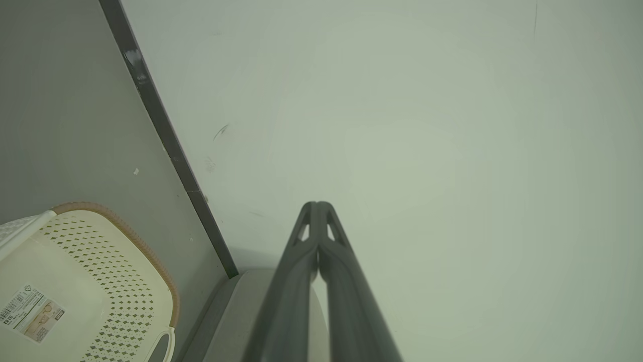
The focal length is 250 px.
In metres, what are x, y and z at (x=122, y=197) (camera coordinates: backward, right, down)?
(-0.483, -0.410, 0.050)

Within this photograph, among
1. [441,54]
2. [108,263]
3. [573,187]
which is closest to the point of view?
[108,263]

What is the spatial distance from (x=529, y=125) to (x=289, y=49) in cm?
50.8

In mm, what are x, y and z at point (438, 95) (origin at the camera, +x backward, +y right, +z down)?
(-486, 232, -155)

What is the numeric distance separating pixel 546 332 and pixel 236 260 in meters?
1.084

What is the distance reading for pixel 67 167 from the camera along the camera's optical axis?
384 mm

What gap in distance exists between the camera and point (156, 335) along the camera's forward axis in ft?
1.290

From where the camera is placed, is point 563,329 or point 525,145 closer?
point 525,145

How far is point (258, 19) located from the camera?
45.6 centimetres

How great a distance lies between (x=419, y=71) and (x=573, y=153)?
0.378 meters

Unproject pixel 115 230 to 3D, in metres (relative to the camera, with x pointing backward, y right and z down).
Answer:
(-0.331, -0.294, 0.081)

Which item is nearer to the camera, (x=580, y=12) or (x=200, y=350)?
(x=580, y=12)

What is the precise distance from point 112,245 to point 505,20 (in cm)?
73.9

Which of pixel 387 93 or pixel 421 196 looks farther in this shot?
pixel 421 196

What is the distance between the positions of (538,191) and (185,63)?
0.839m

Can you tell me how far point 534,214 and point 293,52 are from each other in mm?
673

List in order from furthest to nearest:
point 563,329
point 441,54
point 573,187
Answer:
1. point 563,329
2. point 573,187
3. point 441,54

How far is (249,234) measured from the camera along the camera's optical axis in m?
0.737

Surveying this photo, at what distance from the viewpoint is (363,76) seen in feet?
1.600

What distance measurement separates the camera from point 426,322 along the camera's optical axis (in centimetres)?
84.6

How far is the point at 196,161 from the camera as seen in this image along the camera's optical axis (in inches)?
24.72

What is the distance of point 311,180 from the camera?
62.0 centimetres

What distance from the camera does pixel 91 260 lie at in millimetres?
368
